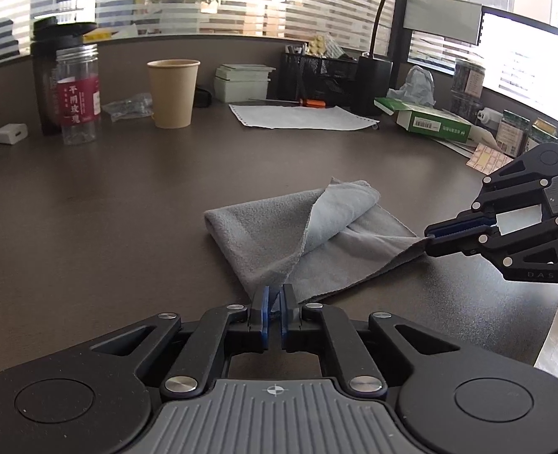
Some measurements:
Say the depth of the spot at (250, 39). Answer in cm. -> Close to 55.7 cm.
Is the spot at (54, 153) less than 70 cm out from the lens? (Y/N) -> Y.
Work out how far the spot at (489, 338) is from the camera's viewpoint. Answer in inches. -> Around 6.5 in.
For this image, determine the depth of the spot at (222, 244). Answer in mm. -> Estimated at 203 mm.
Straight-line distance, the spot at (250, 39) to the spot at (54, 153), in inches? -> Close to 17.3 in.
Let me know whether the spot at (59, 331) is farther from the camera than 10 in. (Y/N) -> N.
